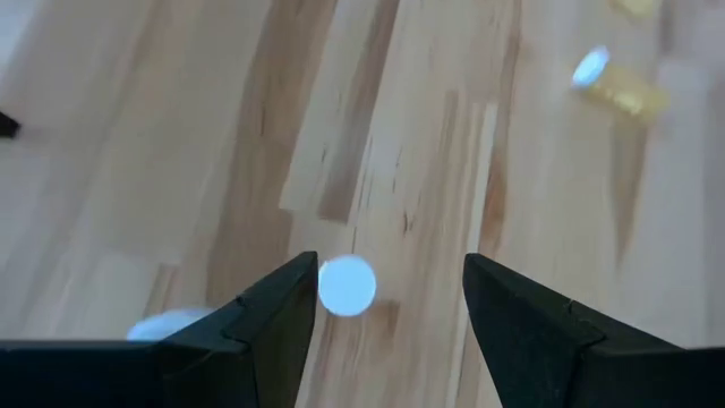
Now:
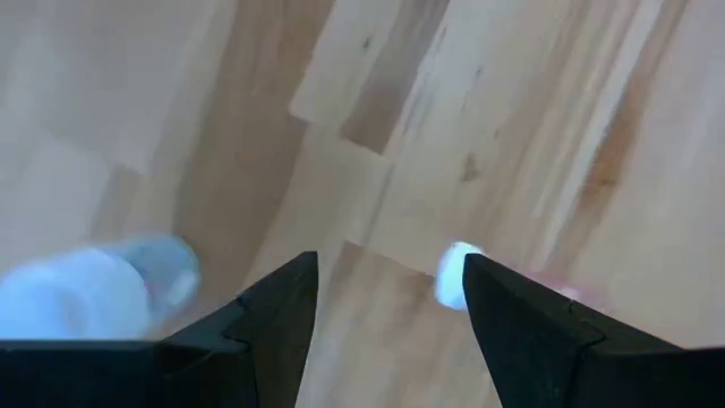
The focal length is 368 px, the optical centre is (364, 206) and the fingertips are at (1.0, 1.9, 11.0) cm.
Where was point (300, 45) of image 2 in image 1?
[280, 164]
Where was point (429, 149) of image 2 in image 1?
[377, 214]
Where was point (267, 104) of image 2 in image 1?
[263, 207]
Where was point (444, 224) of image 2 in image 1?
[397, 267]
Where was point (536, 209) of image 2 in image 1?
[456, 243]
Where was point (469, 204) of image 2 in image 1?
[410, 250]
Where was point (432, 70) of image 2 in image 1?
[369, 163]
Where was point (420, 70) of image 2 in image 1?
[361, 165]
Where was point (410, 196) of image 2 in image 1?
[371, 253]
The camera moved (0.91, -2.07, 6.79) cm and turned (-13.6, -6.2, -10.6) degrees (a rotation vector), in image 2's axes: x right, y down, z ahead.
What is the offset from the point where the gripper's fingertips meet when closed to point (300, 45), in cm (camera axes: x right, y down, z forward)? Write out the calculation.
Match in image 1: (280, 164)
Lens distortion: small
Without the rotation = (280, 164) rotated by (13.6, 6.2, 10.6) degrees = (335, 61)
Shift in x = 335 − 300 = 35 px
Pixels from centre = 335 − 364 = -29 px
Depth = (focal length × move right − pixels from centre × move ahead) ÷ shift = (368 × 0.91 − (-29) × 6.79) ÷ 35 = (334.88 − (-196.91)) ÷ 35 = 531.79 ÷ 35 = 15.2 cm
Right of the camera = (x − centre x) × depth ÷ focal length = (300 − 364) × 15.2 ÷ 368 = -2.6 cm
Down from the camera = (y − centre y) × depth ÷ focal length = (45 − 206) × 15.2 ÷ 368 = -6.6 cm
From the fingertips = (right, down, depth) − fingertips = (-2.6, -6.6, 15.2) − (1.0, 1.9, 11.0) = (-3.6, -8.5, 4.2) cm
If I closed now, would that point be between the fingertips? no
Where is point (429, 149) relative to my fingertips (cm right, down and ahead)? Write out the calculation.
Match in image 1: (377, 214)
Lens distortion: small
Without the rotation = (377, 214) rotated by (13.6, 6.2, 10.6) degrees = (424, 132)
Shift in y = 132 − 149 = -17 px
Pixels from centre = 132 − 206 = -74 px
Depth = (focal length × move down − pixels from centre × move ahead) ÷ shift = (368 × (-2.07) − (-74) × 6.79) ÷ (-17) = (-761.76 − (-502.46)) ÷ (-17) = -259.3 ÷ (-17) = 15.3 cm
Right of the camera = (x − centre x) × depth ÷ focal length = (429 − 364) × 15.3 ÷ 368 = 2.7 cm
Down from the camera = (y − centre y) × depth ÷ focal length = (149 − 206) × 15.3 ÷ 368 = -2.4 cm
From the fingertips = (right, down, depth) − fingertips = (2.7, -2.4, 15.3) − (1.0, 1.9, 11.0) = (1.7, -4.3, 4.3) cm
If I closed now, would that point be between the fingertips? no
